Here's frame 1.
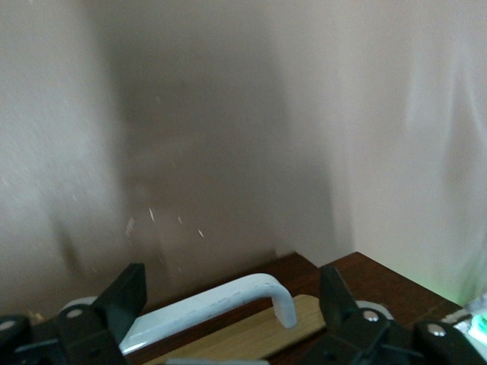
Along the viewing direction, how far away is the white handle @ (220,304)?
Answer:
Depth: 5.9 in.
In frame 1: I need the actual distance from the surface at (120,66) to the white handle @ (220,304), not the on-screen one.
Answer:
About 7.9 in, straight-line.
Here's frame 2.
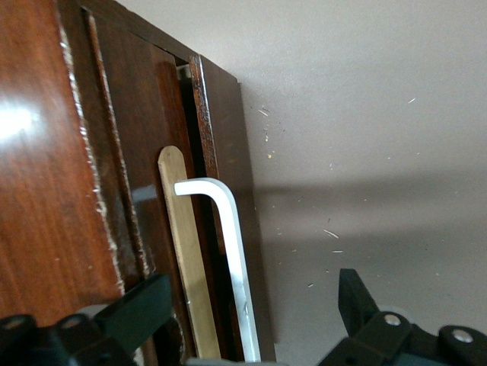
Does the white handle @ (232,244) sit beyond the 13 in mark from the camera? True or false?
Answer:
false
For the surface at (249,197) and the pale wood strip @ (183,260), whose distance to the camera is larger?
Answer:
The surface at (249,197), it's more distant.
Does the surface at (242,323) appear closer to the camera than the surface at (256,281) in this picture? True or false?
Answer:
true
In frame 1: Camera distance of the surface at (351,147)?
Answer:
It's roughly 13.3 in from the lens.
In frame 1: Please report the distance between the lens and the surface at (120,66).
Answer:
9.3 in from the camera.
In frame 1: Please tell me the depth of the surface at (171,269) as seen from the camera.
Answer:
The depth is 11.3 in.
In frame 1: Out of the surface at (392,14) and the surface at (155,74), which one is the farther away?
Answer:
The surface at (392,14) is further.
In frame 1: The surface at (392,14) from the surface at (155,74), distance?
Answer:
Roughly 10.5 in in a straight line.
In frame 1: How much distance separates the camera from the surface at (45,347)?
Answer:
Somewhere near 3.6 in.
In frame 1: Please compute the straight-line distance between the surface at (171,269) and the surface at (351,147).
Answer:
Around 9.3 in, point to point.
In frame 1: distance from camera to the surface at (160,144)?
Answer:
I'd estimate 10.3 in.
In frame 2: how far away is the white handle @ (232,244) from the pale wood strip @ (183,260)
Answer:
~1.1 in
